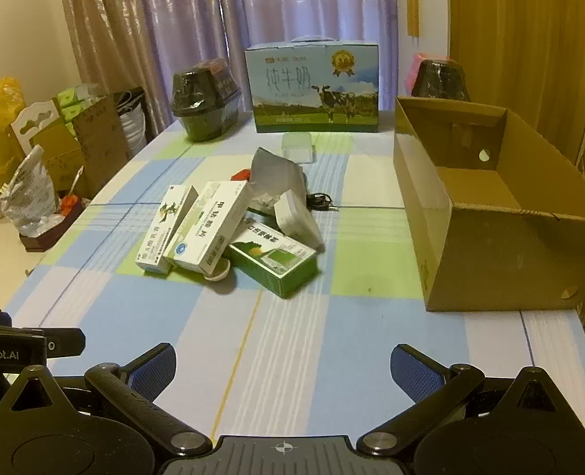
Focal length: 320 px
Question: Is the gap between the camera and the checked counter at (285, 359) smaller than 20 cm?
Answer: No

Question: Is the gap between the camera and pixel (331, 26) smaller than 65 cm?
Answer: No

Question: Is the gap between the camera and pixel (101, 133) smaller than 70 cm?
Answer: No

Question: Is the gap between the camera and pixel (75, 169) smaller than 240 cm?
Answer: Yes

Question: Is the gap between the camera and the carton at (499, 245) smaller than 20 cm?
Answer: No

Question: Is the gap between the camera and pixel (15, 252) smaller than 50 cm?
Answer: No

